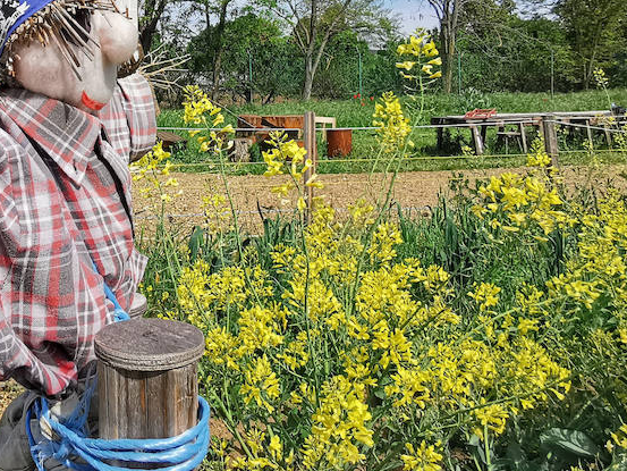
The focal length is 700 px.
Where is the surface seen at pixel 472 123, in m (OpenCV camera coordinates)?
(2.63, -2.02, 13.17)

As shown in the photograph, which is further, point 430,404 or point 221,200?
point 221,200

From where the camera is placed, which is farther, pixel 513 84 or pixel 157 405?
pixel 513 84

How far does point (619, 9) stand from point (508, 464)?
32.0 metres

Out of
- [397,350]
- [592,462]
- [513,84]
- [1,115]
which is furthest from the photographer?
[513,84]

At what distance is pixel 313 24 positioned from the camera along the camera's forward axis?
983 inches

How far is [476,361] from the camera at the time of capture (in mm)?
1991

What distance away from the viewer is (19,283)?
114cm

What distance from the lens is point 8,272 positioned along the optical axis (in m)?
1.12

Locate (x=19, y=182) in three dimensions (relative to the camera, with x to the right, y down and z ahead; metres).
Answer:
(-0.49, -0.09, 1.10)

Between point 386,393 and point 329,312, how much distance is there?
26 centimetres

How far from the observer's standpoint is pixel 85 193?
1244 mm

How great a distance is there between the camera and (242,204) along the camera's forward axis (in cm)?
766

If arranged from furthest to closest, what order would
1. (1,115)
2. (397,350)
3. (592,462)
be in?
(592,462) → (397,350) → (1,115)

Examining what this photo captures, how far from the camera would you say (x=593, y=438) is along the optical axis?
2.63 metres

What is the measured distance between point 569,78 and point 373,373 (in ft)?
98.4

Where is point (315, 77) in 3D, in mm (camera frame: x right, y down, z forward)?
(-45, -6140, 27503)

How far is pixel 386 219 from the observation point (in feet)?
11.0

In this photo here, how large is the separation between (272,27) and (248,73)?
2.78 meters

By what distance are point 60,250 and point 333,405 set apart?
2.58ft

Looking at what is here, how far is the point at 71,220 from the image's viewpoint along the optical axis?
47.9 inches

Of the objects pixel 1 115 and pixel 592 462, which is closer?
pixel 1 115

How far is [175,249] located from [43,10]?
2.27 meters
